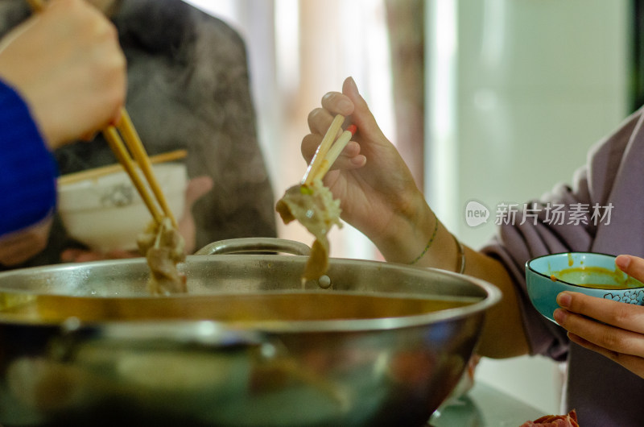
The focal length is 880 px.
### Of the white ceramic bowl at x=116, y=206 and the point at x=617, y=337, which one is farther from the camera? Reply in plain English.
The white ceramic bowl at x=116, y=206 is more distant.

### The point at x=48, y=364 and the wooden chopstick at x=117, y=167: how much farther off is the second one? Reply in plain English.
Around 18.0 in, I think.

### what is distance of the point at x=623, y=243 to the camera
Reply in plain English.
About 32.1 in.

